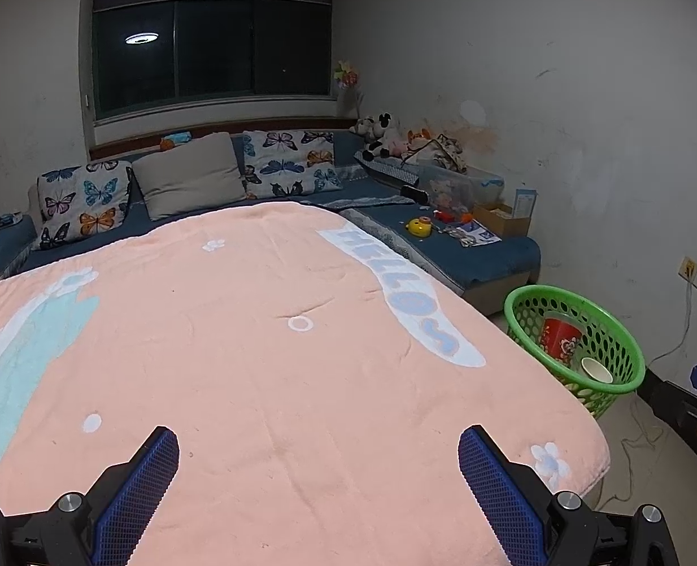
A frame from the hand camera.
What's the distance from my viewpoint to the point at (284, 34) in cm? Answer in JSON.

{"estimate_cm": 245.3}

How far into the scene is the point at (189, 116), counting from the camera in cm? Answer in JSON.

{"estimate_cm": 228.4}

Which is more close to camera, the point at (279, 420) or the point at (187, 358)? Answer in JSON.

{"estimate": "point at (279, 420)"}

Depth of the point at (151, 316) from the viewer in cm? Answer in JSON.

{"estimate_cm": 36.3}

